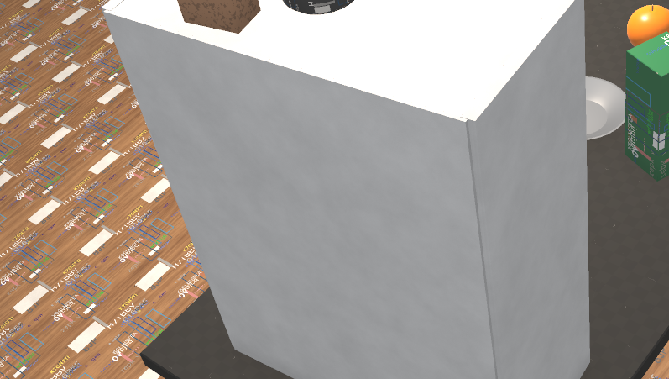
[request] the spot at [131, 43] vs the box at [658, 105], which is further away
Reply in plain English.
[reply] Of the spot at [131, 43] and the box at [658, 105], the one sitting further away is the box at [658, 105].
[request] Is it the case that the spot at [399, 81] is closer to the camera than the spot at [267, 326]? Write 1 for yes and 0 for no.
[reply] 1
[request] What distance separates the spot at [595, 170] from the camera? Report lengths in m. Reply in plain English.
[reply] The image puts the spot at [595, 170] at a depth of 1.56 metres.
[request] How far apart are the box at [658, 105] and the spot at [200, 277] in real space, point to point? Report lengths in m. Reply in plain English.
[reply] Measured point to point, the box at [658, 105] and the spot at [200, 277] are 1.24 metres apart.
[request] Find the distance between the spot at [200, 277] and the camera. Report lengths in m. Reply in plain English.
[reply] The spot at [200, 277] lies at roughly 2.38 metres from the camera.
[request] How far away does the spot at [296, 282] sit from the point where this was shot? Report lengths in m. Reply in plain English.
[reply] The spot at [296, 282] sits 1.20 metres from the camera.
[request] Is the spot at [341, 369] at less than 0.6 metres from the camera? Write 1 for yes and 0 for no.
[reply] 0
